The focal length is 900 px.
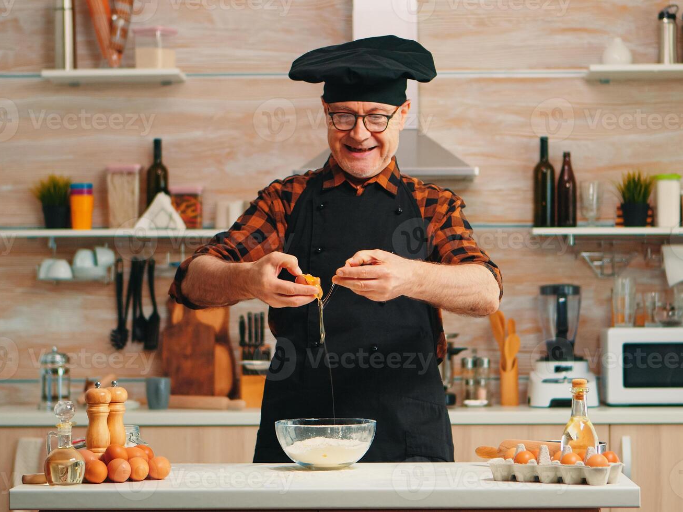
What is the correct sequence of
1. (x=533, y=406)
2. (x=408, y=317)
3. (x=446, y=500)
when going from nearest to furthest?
(x=446, y=500)
(x=408, y=317)
(x=533, y=406)

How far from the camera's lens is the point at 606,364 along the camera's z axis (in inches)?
135

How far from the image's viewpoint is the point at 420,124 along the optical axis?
3751 mm

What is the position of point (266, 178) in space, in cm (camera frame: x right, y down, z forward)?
(-31, -32, 380)

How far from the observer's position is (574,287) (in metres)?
3.55

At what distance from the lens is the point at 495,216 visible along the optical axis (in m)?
3.74

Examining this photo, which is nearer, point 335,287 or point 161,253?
point 335,287

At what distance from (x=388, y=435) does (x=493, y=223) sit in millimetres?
1970

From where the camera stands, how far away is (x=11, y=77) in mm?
3895

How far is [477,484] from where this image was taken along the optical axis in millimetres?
1443

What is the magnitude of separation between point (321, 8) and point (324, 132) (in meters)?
0.53

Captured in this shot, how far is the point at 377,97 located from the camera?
6.18 feet

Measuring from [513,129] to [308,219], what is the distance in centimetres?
190

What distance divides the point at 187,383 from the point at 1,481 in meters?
0.76

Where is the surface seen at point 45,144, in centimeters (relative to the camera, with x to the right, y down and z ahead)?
(-125, -47, 388)

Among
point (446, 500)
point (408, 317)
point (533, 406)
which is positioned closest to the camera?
point (446, 500)

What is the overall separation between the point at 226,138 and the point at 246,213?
183cm

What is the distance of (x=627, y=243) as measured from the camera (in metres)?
3.73

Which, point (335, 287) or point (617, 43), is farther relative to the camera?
point (617, 43)

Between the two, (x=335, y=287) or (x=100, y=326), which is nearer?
(x=335, y=287)

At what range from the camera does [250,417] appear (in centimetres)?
327

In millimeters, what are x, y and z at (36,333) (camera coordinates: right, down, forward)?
(-1281, 325, 3855)

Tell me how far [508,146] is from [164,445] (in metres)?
1.82
